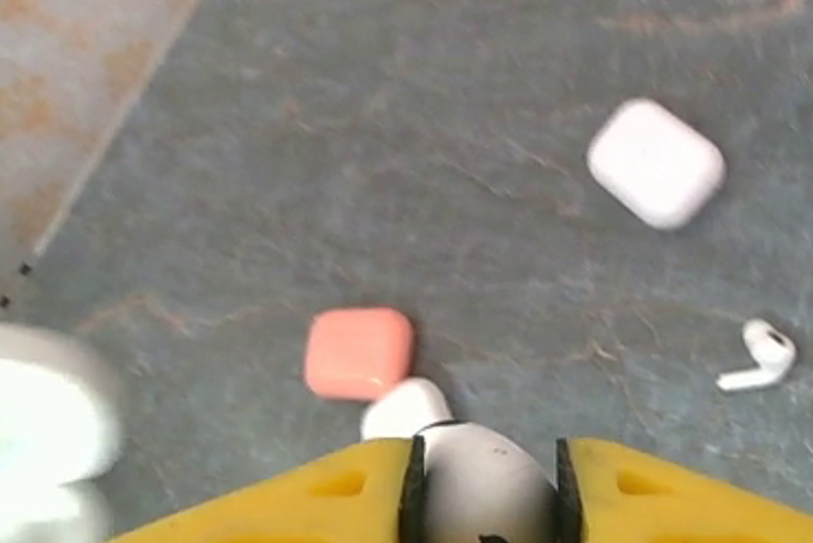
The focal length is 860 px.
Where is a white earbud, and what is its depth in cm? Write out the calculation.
Position in the image: (774, 350)
Edges: (747, 387), (775, 330)
Apparent size = √((775 − 747)² + (387 − 330)²) = 64 px
True size ≈ 2.5 cm
Depth = focal length × true size ÷ apparent size = 860 × 2.5 ÷ 64 = 33.6 cm
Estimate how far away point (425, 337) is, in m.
0.424
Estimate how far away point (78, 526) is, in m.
0.128
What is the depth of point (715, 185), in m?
0.363
